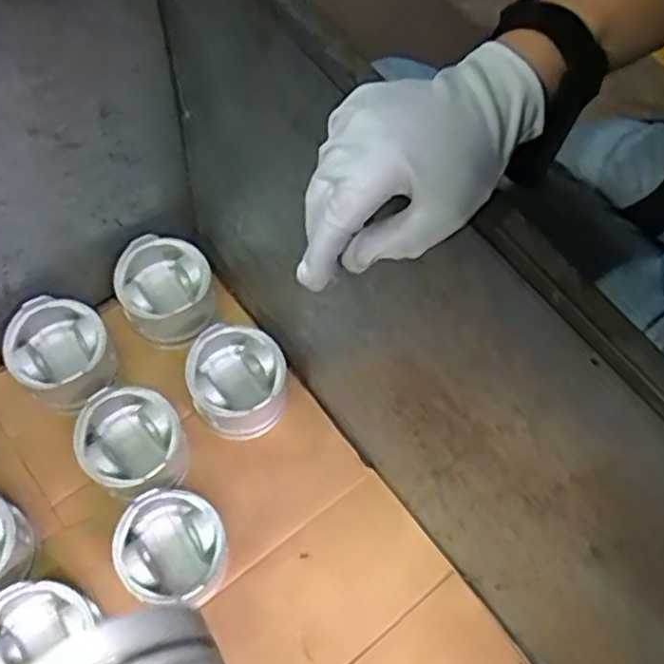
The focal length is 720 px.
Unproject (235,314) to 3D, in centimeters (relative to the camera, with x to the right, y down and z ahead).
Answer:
(-11.3, -2.0, 84.8)

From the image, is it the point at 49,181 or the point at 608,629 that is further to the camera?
the point at 49,181

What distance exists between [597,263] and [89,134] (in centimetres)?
44.8

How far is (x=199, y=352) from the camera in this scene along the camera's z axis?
76.4 cm

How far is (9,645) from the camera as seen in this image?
641 mm

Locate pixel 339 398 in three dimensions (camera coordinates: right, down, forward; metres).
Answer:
(0.008, 0.070, 0.764)

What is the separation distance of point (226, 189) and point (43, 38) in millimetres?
195

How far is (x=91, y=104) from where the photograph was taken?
62.0cm

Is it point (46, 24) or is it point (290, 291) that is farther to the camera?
point (290, 291)

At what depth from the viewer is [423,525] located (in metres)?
0.763

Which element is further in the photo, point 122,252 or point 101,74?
point 122,252

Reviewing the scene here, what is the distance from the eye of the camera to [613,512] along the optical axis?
1.441 feet

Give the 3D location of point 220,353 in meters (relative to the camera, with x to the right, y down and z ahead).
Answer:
(-0.122, 0.024, 0.798)

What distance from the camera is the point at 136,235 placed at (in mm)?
793

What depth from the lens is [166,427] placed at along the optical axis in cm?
73.4

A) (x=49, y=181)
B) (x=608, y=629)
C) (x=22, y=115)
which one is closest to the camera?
(x=608, y=629)

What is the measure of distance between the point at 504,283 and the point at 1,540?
529mm

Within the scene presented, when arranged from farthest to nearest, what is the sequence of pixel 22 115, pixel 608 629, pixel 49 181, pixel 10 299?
pixel 10 299 > pixel 49 181 > pixel 22 115 > pixel 608 629

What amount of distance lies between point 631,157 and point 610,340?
220 millimetres

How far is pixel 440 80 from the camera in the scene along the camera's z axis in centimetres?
38.2

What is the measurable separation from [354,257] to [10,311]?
0.504m

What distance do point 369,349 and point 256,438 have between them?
22.2 centimetres

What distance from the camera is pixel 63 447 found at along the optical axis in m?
0.781
